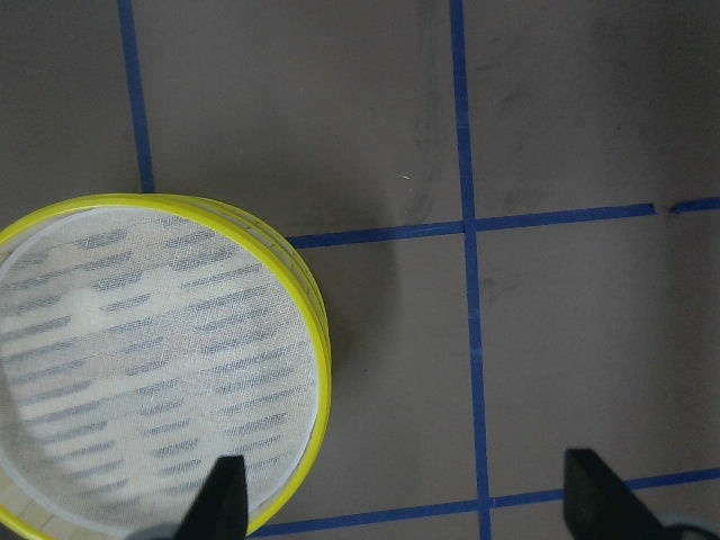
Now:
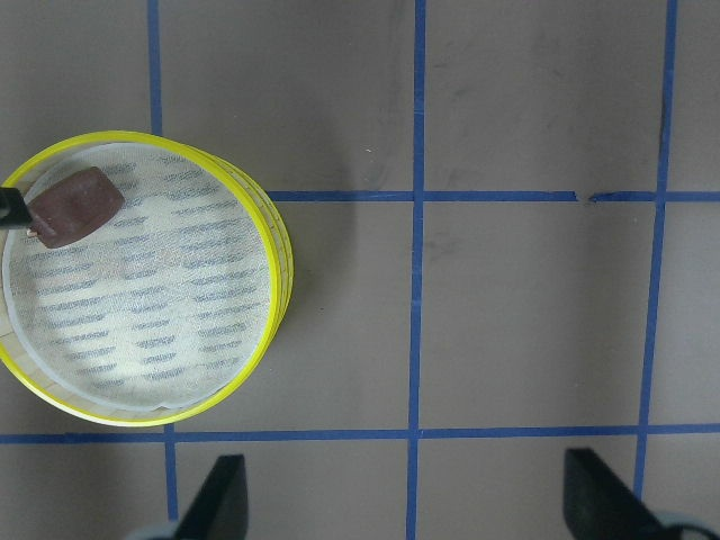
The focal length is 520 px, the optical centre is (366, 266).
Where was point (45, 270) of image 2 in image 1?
[25, 375]
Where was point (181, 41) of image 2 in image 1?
[167, 65]
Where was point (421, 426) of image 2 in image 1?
[492, 494]
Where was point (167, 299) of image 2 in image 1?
[183, 395]
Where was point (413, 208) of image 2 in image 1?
[464, 241]
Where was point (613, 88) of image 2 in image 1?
[689, 77]
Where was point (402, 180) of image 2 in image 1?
[449, 209]
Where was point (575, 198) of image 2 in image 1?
[653, 211]
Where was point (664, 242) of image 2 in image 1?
out of view
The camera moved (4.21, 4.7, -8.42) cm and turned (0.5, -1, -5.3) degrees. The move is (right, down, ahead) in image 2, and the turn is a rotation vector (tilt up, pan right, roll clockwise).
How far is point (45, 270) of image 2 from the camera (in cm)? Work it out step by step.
Same point in image 1: (25, 375)
Lens distortion: small
Corrected for the turn = (25, 375) rotated by (-0.5, 1, 5.3) degrees = (29, 347)
Parallax in y = 347 - 270 = 77 px
Pixels from centre = 347 - 266 = 81 px
Depth = (focal length · move down - pixels from centre · move ahead) / parallax = (520 · 4.7 - 81 · (-8.42)) / 77 = (2444 - (-682.02)) / 77 = 3126.02 / 77 = 40.6 cm
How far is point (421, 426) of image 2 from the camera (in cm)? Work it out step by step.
Same point in image 1: (492, 494)
Lens distortion: small
Corrected for the turn = (492, 494) rotated by (-0.5, 1, 5.3) degrees = (480, 512)
Parallax in y = 512 - 426 = 86 px
Pixels from centre = 512 - 266 = 246 px
Depth = (focal length · move down - pixels from centre · move ahead) / parallax = (520 · 4.7 - 246 · (-8.42)) / 86 = (2444 - (-2071.32)) / 86 = 4515.32 / 86 = 52.5 cm
